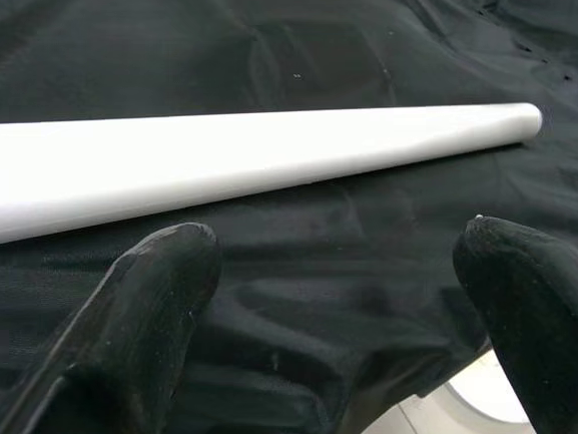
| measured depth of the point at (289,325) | 5 inches. |
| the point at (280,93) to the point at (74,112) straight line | 4 inches. |
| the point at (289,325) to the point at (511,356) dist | 3 inches. |
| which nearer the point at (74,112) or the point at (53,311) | The point at (53,311). |
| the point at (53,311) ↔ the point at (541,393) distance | 5 inches. |
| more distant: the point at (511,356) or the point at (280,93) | The point at (280,93). |
